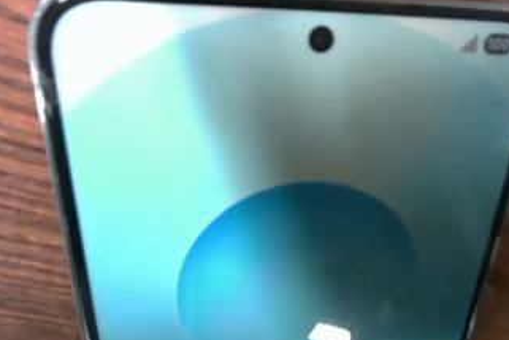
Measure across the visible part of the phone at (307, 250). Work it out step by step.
Physical size: about 6.7 cm
Edges: (65, 237), (488, 260)
Size in the image = sqrt((488 - 65)^2 + (260 - 237)^2) = 424 px
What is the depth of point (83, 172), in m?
0.069
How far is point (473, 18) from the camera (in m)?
0.069
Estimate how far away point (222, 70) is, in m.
0.066
